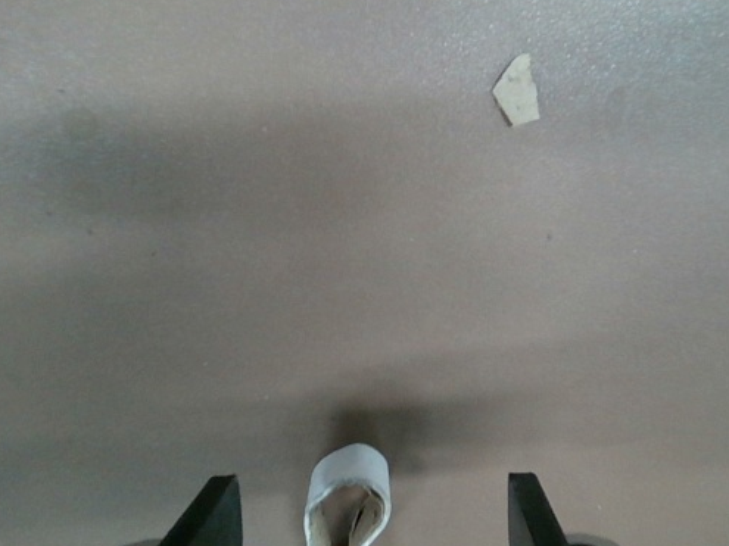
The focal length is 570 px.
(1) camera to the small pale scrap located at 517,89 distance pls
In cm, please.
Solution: 15.6 cm
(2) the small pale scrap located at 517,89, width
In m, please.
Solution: 0.013 m
